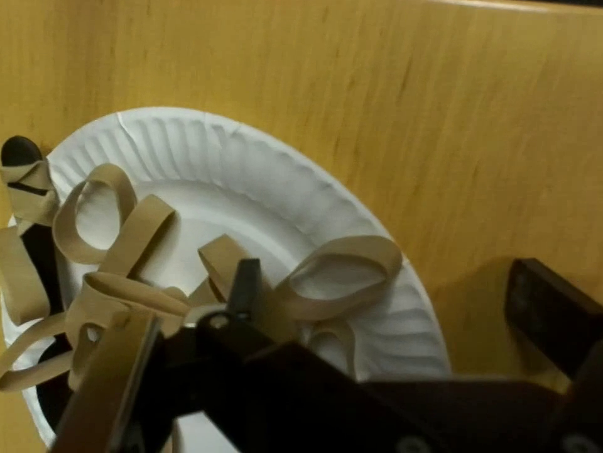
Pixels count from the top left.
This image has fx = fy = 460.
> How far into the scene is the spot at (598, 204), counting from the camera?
0.141 m.
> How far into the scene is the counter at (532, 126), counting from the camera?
0.143 m.
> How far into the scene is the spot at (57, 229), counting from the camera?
0.209 m.
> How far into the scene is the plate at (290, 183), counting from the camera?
0.165 m.
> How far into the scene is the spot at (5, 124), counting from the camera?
0.228 m.
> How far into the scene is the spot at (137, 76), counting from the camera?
0.193 m.
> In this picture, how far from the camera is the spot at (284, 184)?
0.166 m.
